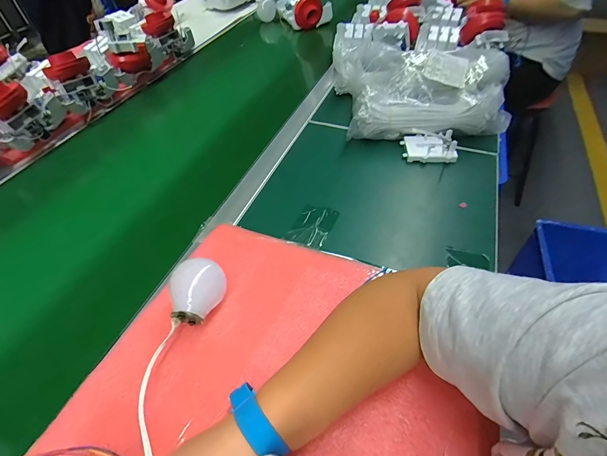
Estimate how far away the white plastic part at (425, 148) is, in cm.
56.7
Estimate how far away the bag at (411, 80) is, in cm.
61.8
